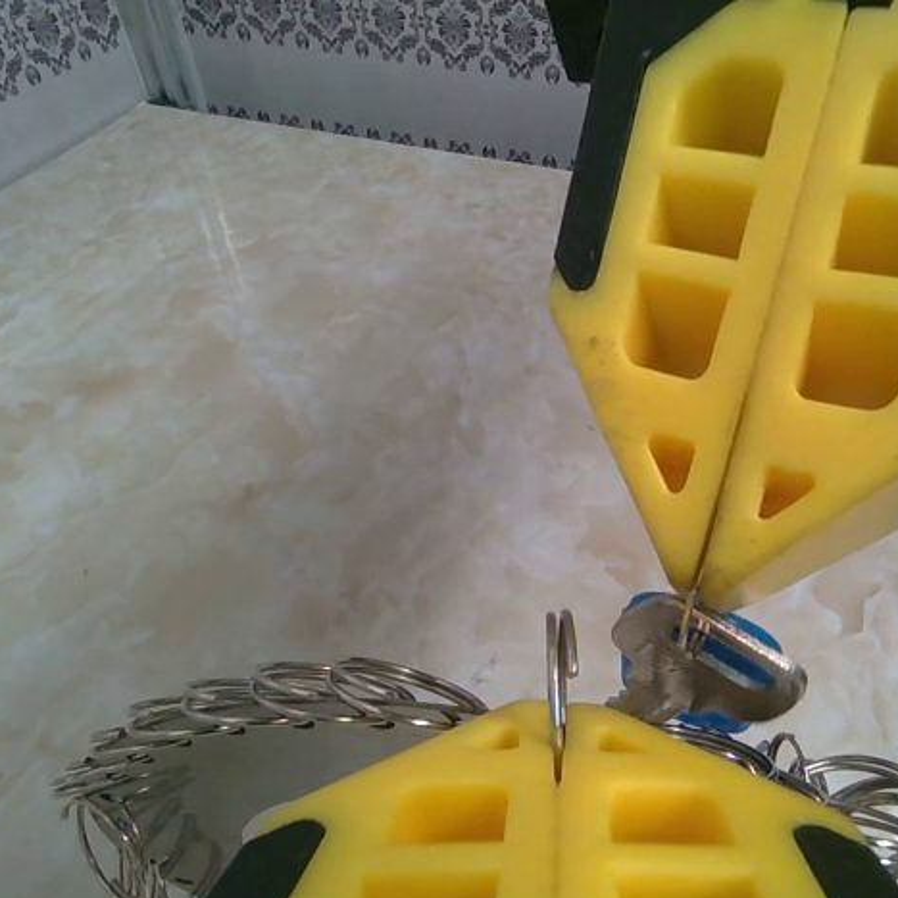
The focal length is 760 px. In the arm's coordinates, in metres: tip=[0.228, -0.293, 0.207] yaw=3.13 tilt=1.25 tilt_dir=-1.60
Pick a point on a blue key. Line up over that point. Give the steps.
Blue key: at (739, 664)
Where the gripper would land: below the image
Gap right in the image ≈ 0.023 m
Gap up in the image ≈ 0.008 m
Image right, in the arm's axes = (cos(yaw), sin(yaw)) = (cos(3.13), sin(3.13)) = (-1.000, 0.012)
Image up, in the arm's axes = (-sin(yaw), cos(yaw)) = (-0.012, -1.000)
Move = gap right × image right + gap up × image up = 0.023 × (-1.000, 0.012) + 0.008 × (-0.012, -1.000) = (-0.023, -0.008) m
Goal = tip + move = (0.228, -0.293) + (-0.023, -0.008) = (0.205, -0.301) m
Distance to move = √((-0.023)² + (-0.008)²) = 0.024 m
Lined up before the move (within 0.02 m)? 0.024 ≥ 0.02, so no
